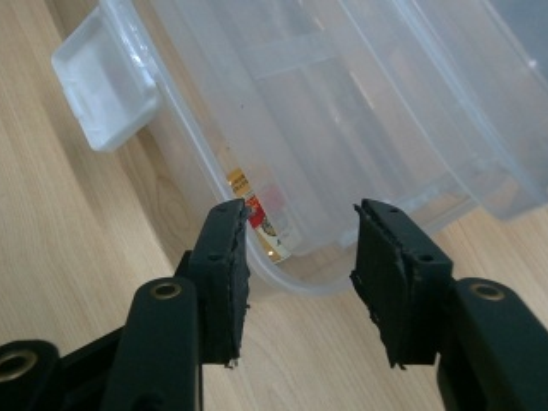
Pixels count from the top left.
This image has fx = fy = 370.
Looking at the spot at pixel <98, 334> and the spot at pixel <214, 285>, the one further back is the spot at pixel <98, 334>.
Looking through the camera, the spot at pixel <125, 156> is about 26.5 cm away.
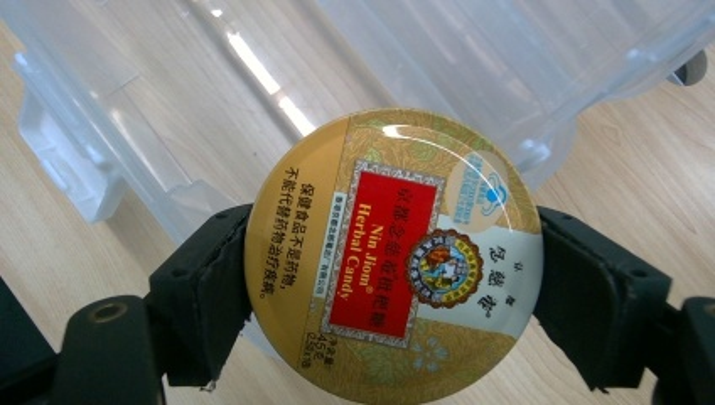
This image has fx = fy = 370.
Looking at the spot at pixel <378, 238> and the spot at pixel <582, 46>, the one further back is the spot at pixel <582, 46>.
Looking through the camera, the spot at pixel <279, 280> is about 8.0 cm away.
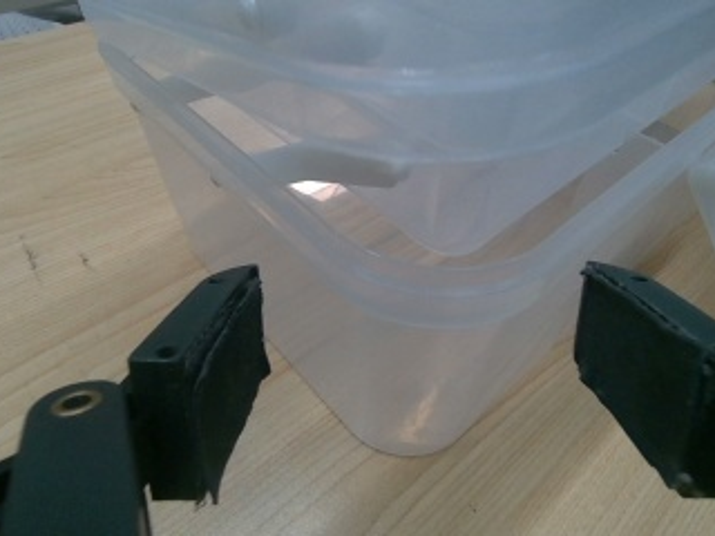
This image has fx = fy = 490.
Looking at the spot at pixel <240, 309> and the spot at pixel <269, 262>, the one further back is the spot at pixel <269, 262>.
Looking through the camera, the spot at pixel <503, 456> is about 17.4 cm away.
